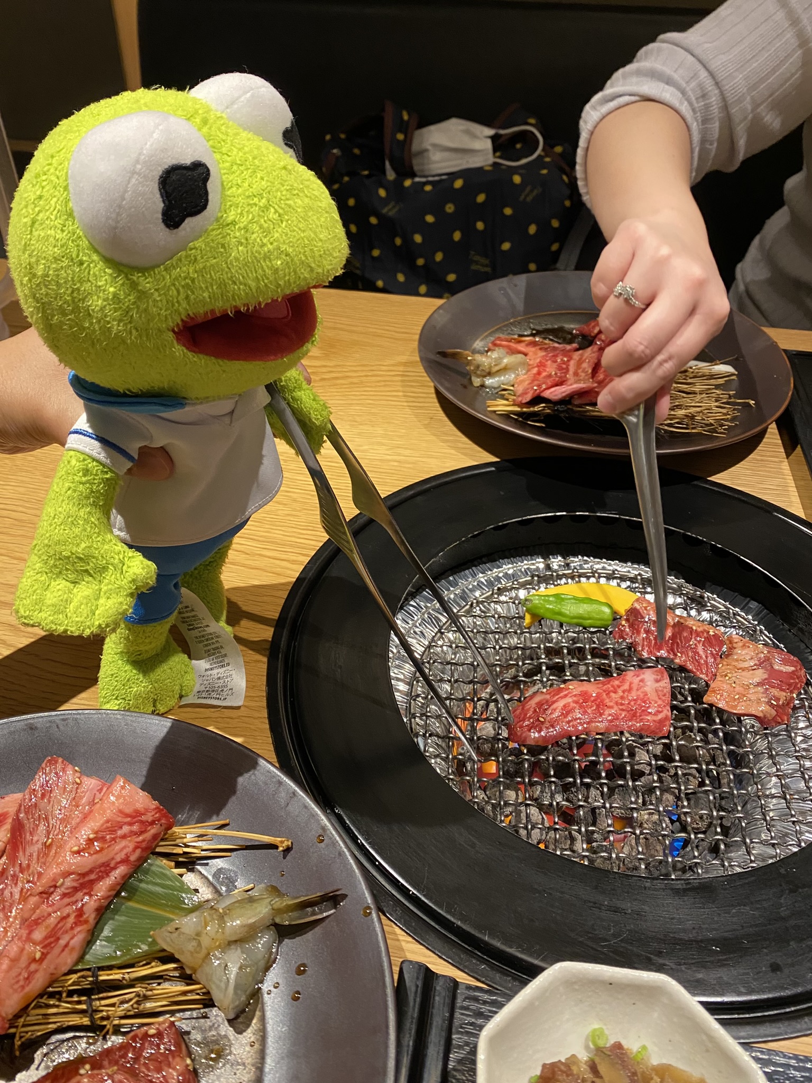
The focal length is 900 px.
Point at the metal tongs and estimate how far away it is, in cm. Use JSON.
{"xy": [354, 556], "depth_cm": 41.3}
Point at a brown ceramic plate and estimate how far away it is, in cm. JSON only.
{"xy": [574, 310], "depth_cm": 71.8}
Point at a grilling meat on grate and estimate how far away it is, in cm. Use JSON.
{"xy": [596, 708], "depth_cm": 47.2}
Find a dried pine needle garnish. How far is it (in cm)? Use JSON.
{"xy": [684, 411], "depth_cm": 61.6}
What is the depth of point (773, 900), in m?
0.407
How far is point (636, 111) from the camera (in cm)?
63.4
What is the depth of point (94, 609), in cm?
34.1
